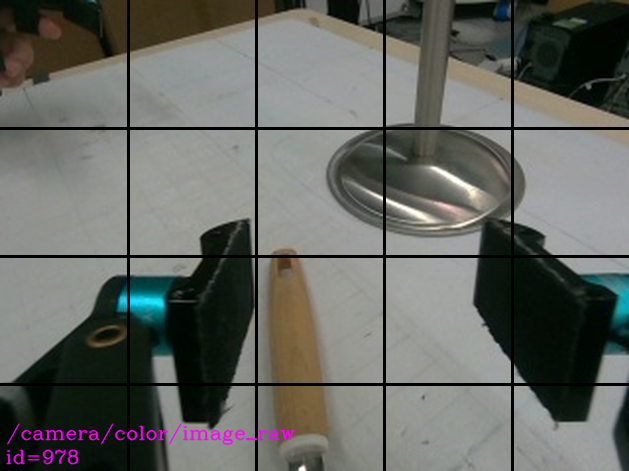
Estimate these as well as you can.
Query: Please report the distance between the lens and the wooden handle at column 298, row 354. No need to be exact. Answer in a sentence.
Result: From the lens, the wooden handle at column 298, row 354 is about 19 cm away.
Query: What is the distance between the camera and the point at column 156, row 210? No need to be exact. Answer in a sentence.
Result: The point at column 156, row 210 has a depth from the camera of 32 cm.
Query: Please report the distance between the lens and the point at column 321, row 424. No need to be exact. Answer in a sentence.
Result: From where the picture was taken, the point at column 321, row 424 is about 17 cm away.
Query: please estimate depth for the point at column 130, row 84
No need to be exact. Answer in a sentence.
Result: The distance from the camera to the point at column 130, row 84 is 51 cm.
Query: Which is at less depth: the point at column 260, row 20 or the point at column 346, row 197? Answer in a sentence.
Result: Between the point at column 260, row 20 and the point at column 346, row 197, the one closer to the camera is the point at column 346, row 197.
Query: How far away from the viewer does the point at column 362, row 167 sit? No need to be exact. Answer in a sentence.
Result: The point at column 362, row 167 has a depth from the camera of 32 cm.
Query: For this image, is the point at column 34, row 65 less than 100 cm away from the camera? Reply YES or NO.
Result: NO
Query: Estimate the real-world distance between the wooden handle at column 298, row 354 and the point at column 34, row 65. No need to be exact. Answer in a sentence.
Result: distance from the wooden handle at column 298, row 354 to the point at column 34, row 65 is roughly 197 cm
